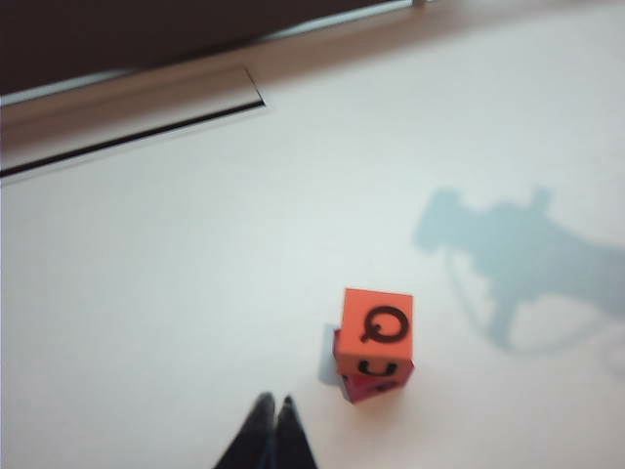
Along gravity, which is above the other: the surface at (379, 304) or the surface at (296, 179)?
the surface at (379, 304)

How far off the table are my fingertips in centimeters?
30.5 centimetres

